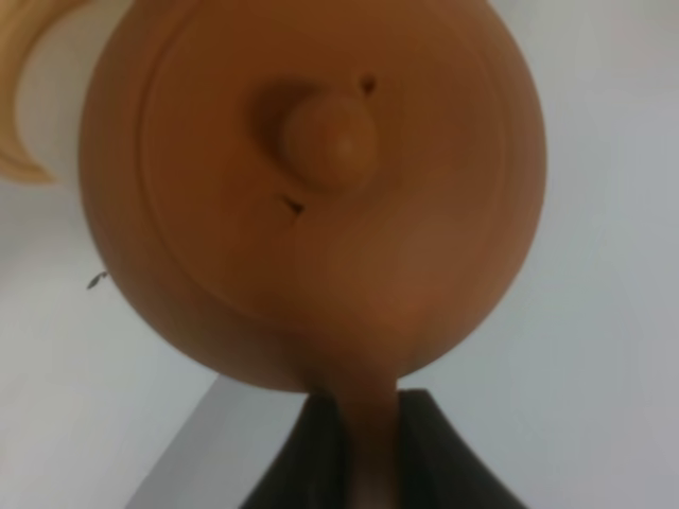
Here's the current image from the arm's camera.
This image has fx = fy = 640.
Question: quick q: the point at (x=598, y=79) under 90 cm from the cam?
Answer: yes

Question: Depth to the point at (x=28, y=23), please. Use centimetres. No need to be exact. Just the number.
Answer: 16

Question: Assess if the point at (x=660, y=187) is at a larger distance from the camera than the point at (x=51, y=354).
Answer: yes

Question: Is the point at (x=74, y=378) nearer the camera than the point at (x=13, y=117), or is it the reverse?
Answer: point at (x=13, y=117)

